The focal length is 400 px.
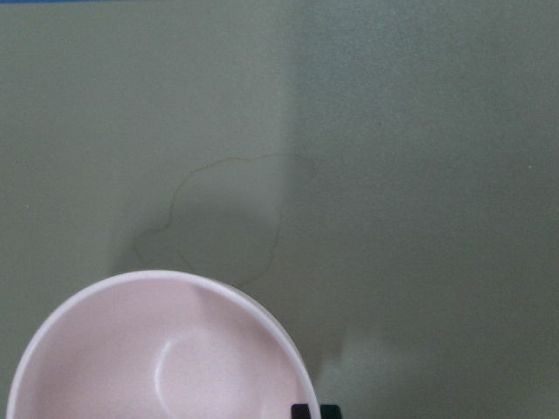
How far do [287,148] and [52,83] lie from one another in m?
0.143

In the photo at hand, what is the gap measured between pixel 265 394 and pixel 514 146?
16.6 cm

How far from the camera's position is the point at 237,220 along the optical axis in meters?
0.212

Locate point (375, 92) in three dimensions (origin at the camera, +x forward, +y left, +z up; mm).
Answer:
(204, -48, 59)

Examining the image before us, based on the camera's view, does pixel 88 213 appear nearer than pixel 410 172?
No

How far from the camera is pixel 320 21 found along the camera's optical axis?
0.209 metres

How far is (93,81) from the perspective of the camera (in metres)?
0.228

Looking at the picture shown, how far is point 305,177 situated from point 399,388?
11.4 centimetres

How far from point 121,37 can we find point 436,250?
204 mm

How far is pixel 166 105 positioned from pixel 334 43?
9.6 centimetres

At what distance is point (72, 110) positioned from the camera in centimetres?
22.9

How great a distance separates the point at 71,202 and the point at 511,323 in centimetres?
23.7

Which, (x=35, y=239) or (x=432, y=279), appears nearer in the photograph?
(x=432, y=279)

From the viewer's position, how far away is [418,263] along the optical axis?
0.197 m

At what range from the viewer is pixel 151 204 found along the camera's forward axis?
22.0 centimetres

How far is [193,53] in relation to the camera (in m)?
0.219

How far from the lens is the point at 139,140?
222mm

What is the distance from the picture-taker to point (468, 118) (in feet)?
0.643

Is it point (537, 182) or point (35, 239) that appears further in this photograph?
point (35, 239)

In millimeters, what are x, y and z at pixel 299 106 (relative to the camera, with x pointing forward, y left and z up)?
(209, -10, 53)

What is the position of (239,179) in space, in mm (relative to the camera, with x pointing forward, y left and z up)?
(213, 21, 15)
